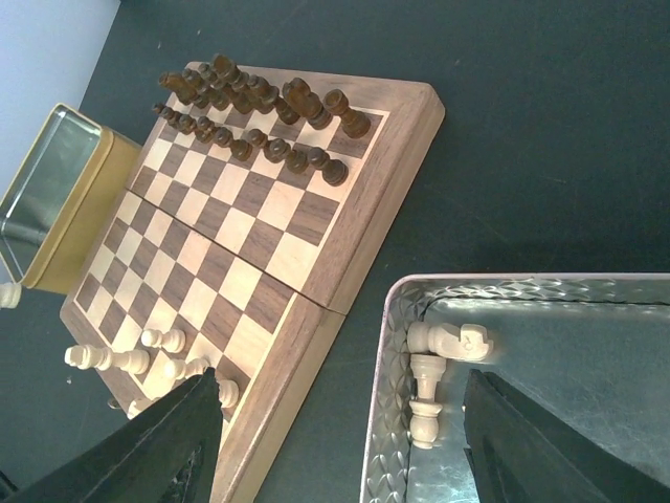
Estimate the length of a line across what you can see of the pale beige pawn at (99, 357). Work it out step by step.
Real span ≈ 5.5 cm
Edges: (65, 355), (148, 362)
Span in pixels = √((148 - 65)² + (362 - 355)²) = 83 px
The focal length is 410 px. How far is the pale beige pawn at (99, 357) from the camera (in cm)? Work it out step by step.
Depth = focal length × real span / span in pixels = 410 × 5.5 / 83 = 27.2 cm
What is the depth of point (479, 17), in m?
0.260
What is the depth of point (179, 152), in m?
0.366
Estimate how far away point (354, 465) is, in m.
0.218
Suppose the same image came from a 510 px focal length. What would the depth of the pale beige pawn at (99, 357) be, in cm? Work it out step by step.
Depth = focal length × real span / span in pixels = 510 × 5.5 / 83 = 33.8 cm
